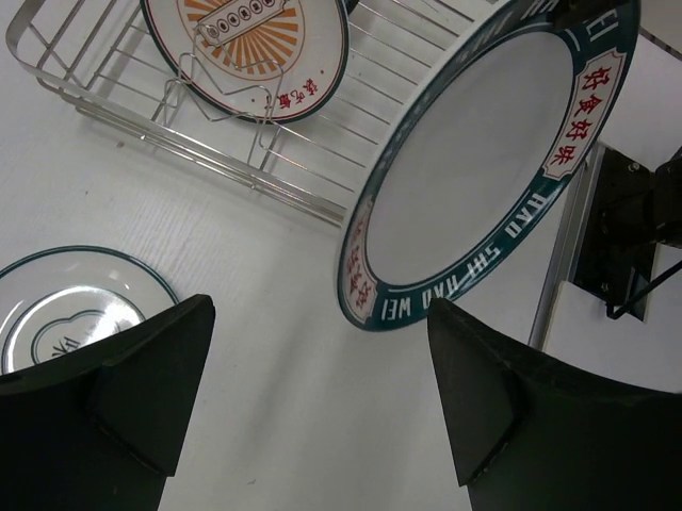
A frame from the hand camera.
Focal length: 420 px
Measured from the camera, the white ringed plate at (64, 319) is 14.1 inches away.
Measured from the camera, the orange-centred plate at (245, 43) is 14.3 inches away.
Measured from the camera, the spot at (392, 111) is 18.7 inches away.
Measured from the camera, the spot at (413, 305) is 9.4 inches away.
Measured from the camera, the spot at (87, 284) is 14.5 inches away.
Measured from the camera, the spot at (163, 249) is 15.4 inches away.
